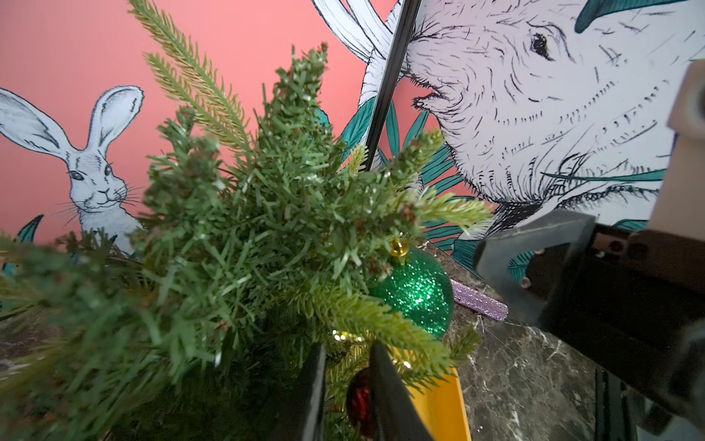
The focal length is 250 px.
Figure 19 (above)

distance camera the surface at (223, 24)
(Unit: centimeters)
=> 39.0 cm from the camera.
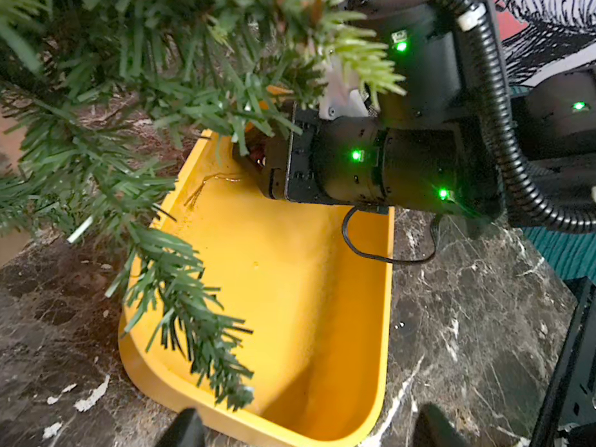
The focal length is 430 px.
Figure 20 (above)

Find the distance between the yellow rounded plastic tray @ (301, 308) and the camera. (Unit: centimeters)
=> Looks like 34.8 cm.
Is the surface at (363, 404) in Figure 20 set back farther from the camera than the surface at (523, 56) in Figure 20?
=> No
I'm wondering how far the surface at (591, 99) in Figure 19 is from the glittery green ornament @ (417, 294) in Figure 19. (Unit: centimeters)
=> Best guess: 58.7 cm.
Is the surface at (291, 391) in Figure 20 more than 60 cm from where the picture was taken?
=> No
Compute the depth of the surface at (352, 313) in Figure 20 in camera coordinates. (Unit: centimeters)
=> I'd estimate 32.9 cm.
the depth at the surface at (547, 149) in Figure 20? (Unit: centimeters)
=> About 19.2 cm.
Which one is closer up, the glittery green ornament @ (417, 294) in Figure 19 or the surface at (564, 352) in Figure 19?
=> The glittery green ornament @ (417, 294) in Figure 19 is the nearer one.
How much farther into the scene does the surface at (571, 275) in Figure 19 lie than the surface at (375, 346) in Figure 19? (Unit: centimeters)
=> Close to 5.0 cm.
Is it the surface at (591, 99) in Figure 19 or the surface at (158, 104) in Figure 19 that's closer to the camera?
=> The surface at (158, 104) in Figure 19, I think.
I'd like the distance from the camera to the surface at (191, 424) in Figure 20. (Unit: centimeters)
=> Looks like 9.2 cm.
